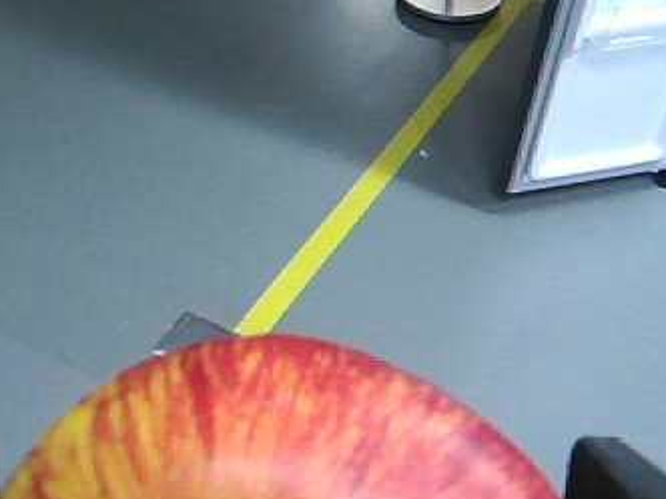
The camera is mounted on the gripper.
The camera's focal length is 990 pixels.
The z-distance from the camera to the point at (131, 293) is 171 centimetres.
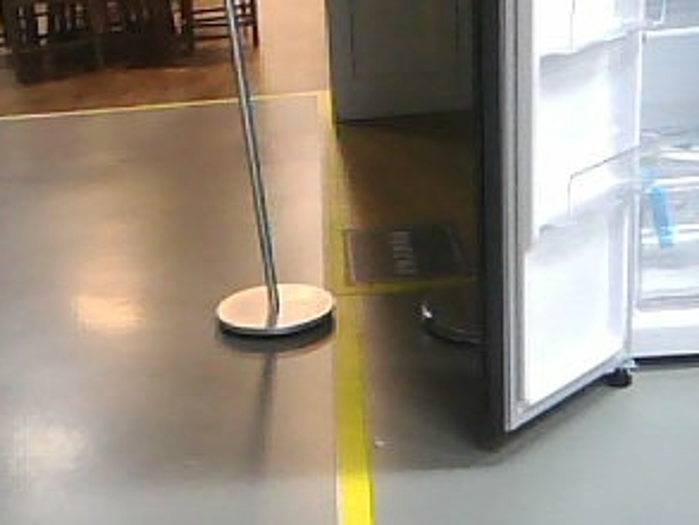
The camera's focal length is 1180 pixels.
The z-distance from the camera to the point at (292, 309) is 261 centimetres.
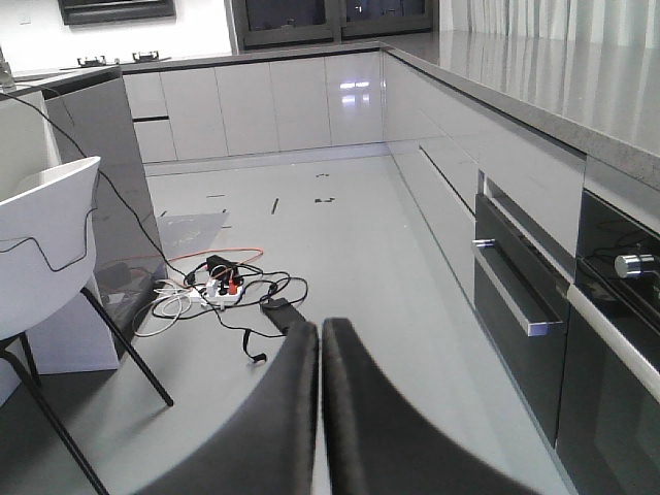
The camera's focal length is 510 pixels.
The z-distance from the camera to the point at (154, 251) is 214 centimetres.
